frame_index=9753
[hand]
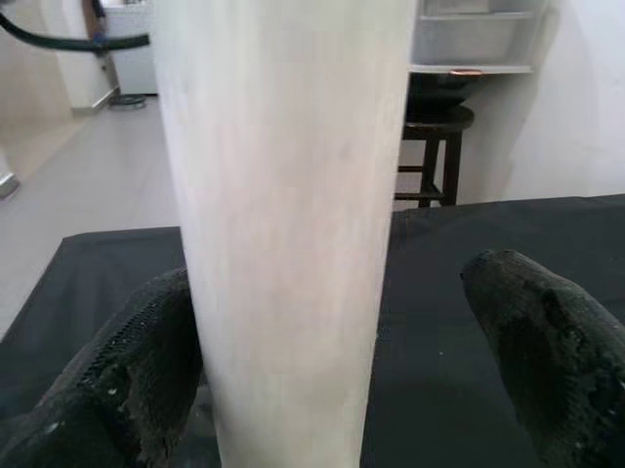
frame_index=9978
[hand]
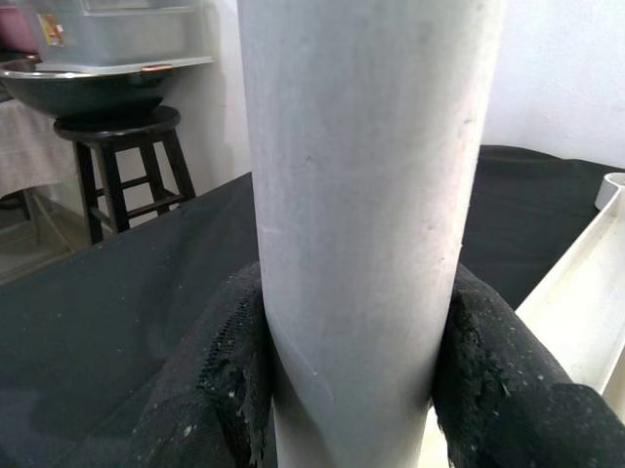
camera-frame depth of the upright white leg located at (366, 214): 54mm
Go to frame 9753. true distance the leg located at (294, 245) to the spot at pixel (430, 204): 1104mm
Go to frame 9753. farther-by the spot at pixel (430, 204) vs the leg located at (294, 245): 1051mm
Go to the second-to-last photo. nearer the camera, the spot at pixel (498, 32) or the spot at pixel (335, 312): the spot at pixel (335, 312)
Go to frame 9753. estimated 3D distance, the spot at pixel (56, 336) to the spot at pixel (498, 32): 927mm
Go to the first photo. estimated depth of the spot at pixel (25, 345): 284mm
